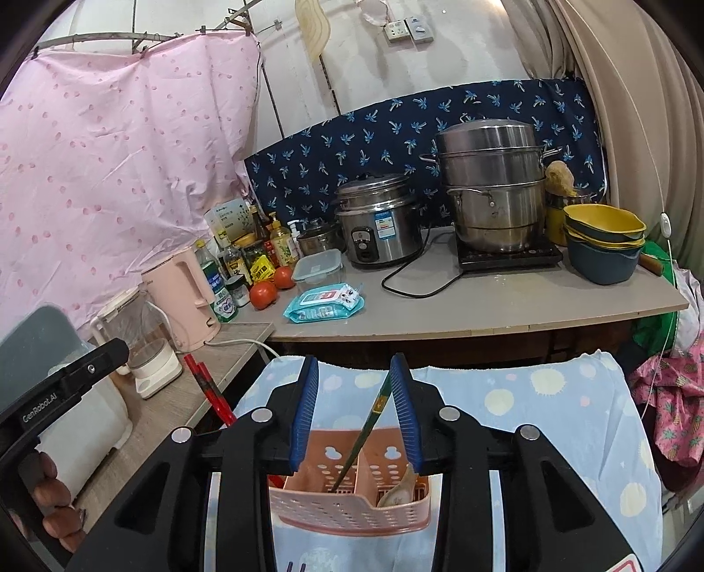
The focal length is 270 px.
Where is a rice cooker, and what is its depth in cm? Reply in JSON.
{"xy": [377, 209], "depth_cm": 72.8}
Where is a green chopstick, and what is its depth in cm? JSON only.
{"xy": [368, 430], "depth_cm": 19.9}
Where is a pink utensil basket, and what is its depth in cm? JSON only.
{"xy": [304, 503], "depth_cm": 18.0}
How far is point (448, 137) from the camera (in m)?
0.543
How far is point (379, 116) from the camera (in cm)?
82.2
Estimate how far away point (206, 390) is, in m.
0.227
